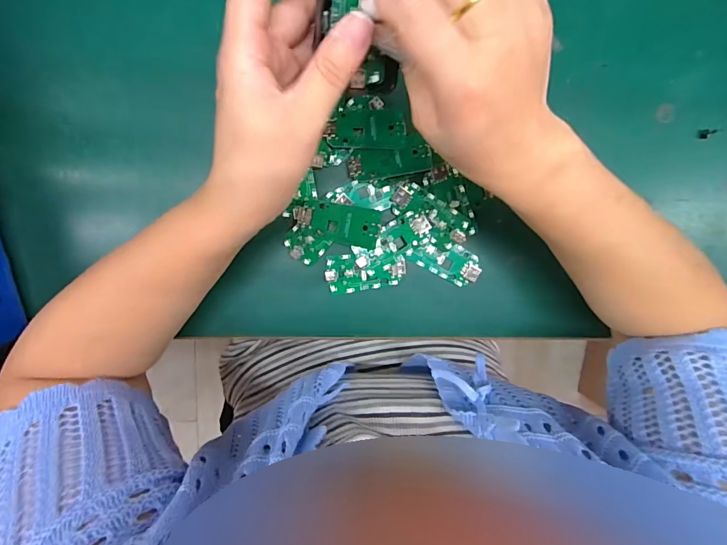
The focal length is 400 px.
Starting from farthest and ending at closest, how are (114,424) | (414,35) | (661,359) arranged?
(661,359), (114,424), (414,35)

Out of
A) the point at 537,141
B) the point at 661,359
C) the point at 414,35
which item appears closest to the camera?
the point at 414,35

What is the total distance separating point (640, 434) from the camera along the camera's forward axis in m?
0.239

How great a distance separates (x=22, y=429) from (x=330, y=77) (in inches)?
9.67

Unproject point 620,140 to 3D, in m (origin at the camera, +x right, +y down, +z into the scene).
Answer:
(0.217, -0.111, 0.337)

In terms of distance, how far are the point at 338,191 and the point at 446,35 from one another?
0.553ft

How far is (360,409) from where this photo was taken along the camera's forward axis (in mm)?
283

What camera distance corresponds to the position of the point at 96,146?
0.299 metres

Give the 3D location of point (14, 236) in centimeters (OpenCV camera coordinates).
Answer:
(-26.6, -2.7, 30.4)

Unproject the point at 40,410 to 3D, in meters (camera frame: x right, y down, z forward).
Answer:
(-0.181, 0.077, 0.223)

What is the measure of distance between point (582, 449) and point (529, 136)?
0.182m

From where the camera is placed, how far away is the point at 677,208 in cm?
34.7

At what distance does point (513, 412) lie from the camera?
0.271m

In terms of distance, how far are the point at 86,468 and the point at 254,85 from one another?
0.668 ft

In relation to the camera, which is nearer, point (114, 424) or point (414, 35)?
point (414, 35)

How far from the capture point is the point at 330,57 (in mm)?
178

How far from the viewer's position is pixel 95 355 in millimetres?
243

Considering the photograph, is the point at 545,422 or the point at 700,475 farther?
the point at 545,422

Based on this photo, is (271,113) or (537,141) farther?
(537,141)

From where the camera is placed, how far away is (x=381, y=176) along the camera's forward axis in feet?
1.011

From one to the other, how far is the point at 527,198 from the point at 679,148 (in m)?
0.214

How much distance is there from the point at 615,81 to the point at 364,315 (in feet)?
0.928

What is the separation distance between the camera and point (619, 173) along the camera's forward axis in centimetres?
34.6
